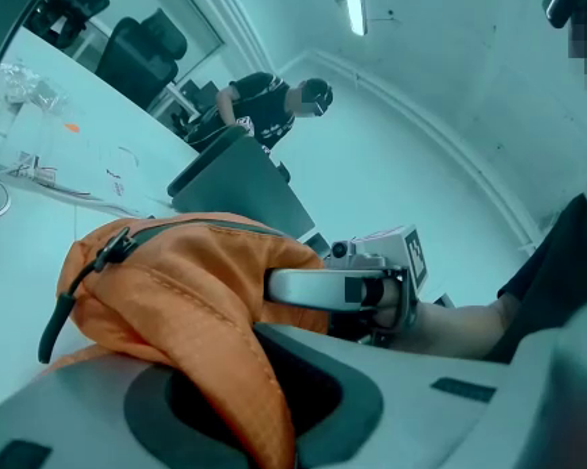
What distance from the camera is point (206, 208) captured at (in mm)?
465

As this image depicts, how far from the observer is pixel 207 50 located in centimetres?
222.9

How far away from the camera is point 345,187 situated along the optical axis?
234.1 centimetres

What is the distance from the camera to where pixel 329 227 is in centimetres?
230.7

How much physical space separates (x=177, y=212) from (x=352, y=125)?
2.603 meters

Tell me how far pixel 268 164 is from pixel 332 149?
7.253 ft

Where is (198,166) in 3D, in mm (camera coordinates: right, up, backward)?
(-194, 142, -379)

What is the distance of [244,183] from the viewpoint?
1.548 feet

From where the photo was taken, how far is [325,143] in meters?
2.449

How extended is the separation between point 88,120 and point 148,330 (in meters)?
0.518

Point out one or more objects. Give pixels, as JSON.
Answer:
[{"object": "orange fabric", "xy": [249, 419]}]

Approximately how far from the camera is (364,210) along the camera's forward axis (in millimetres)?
2275

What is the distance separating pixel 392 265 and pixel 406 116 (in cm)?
287.9

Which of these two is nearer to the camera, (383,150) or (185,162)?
(185,162)

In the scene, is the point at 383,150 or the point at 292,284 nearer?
the point at 292,284

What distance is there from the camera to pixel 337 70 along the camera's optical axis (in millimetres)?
2520

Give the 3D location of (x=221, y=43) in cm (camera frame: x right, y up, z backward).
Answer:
(-94.2, 292.4, -226.5)

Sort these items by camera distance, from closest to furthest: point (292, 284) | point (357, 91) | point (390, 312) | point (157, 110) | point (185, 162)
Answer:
point (292, 284)
point (390, 312)
point (185, 162)
point (157, 110)
point (357, 91)
